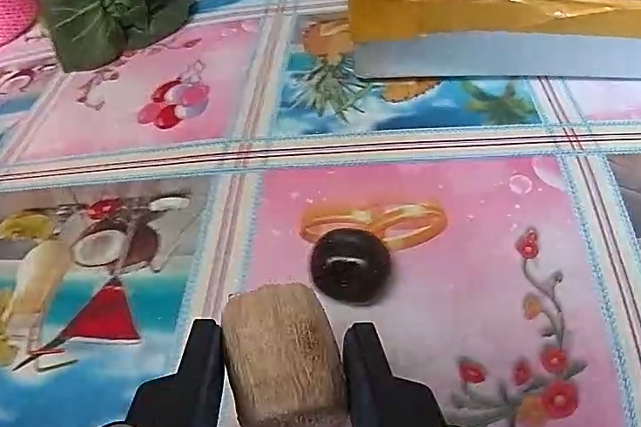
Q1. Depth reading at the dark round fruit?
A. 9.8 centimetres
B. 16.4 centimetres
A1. B. 16.4 centimetres

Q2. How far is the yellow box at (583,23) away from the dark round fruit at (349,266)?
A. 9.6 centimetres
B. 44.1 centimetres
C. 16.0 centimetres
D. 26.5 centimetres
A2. C. 16.0 centimetres

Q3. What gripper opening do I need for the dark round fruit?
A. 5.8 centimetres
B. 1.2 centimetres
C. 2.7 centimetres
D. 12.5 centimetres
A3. C. 2.7 centimetres

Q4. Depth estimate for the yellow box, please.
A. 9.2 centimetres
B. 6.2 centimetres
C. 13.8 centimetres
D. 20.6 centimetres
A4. D. 20.6 centimetres

